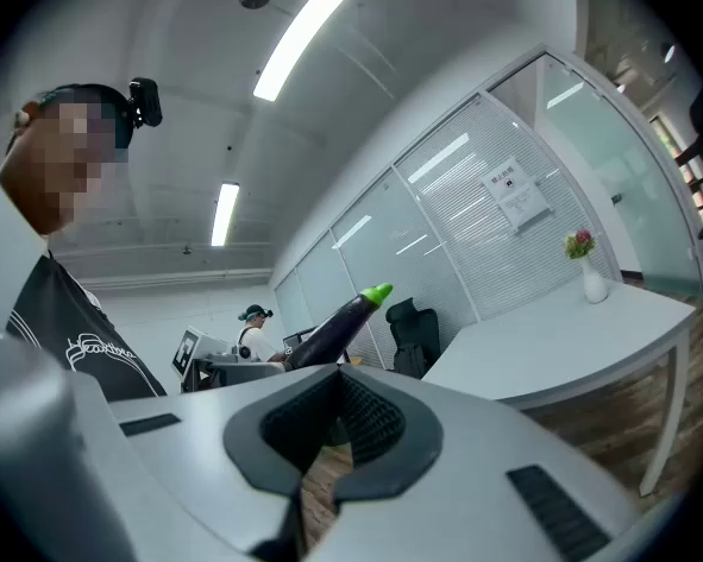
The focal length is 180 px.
The surface at (198, 237) lies at roughly 10.0 feet from the camera.
Seen from the camera, the surface at (460, 156) lies at a depth of 4.1 feet.
The surface at (365, 231) has a depth from the camera of 6.7 feet.
For the surface at (327, 208) versus the surface at (510, 270), the deeper object is the surface at (327, 208).
The z-distance from the camera to the surface at (431, 145) is 4.6 feet.
The segment joining the surface at (198, 237) and the surface at (327, 208) has a length of 9.8 feet.
